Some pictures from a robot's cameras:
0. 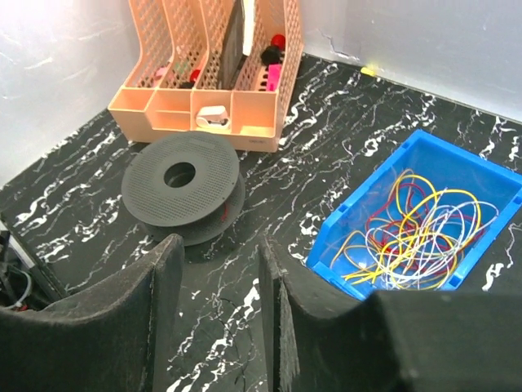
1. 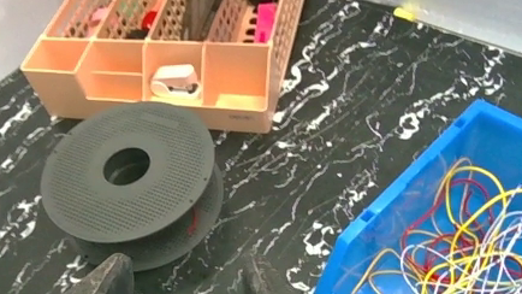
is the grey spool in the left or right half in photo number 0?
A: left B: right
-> A
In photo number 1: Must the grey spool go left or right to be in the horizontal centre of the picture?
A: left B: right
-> B
